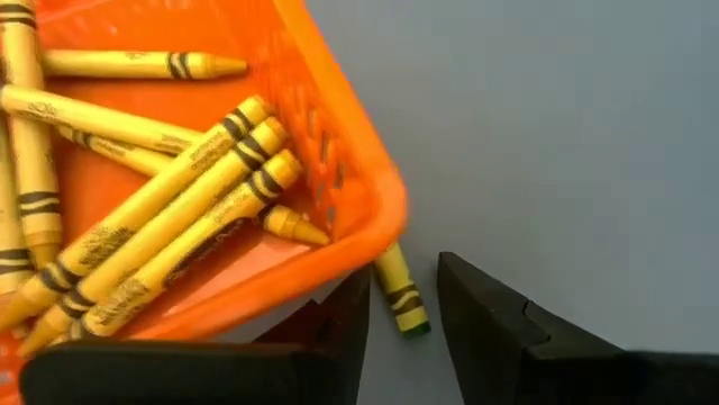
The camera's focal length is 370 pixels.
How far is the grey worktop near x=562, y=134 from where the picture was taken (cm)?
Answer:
12.0 centimeters
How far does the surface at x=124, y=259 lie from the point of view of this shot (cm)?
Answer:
9.5 centimeters
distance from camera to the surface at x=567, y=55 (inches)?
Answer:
5.1 inches
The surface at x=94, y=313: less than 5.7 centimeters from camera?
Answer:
no
